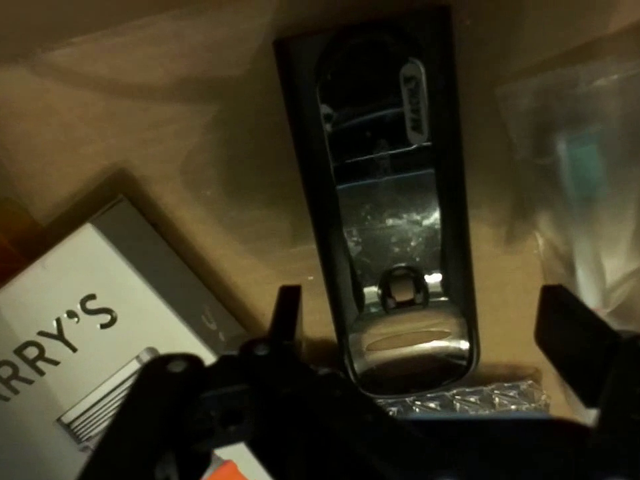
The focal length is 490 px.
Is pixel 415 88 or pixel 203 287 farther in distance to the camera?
pixel 203 287

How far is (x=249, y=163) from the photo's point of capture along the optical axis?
0.622ft

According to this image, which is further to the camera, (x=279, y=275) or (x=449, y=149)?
(x=279, y=275)

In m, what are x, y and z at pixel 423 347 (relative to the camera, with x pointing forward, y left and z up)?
(0.184, -0.039, -0.041)

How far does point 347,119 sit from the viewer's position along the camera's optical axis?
6.16 inches

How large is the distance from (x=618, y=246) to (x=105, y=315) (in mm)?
189

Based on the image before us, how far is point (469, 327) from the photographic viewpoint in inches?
7.21

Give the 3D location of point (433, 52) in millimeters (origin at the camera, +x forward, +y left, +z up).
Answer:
(150, -35, 58)

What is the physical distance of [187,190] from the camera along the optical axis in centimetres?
19.2

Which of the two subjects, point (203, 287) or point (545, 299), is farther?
point (203, 287)

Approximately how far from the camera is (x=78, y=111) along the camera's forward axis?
0.179 metres

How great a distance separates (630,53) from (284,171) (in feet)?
0.447

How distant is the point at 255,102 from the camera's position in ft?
0.595

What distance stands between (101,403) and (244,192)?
94mm

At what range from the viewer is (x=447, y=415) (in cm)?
21.9

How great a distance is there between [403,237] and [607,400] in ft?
0.301

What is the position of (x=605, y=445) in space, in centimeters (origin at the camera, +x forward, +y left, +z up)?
(7.6, -4.5, -3.2)

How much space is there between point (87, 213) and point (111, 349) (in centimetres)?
5.5

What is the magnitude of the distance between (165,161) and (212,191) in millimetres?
20

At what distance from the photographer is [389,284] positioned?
179 mm

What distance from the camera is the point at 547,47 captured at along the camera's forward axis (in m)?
0.178
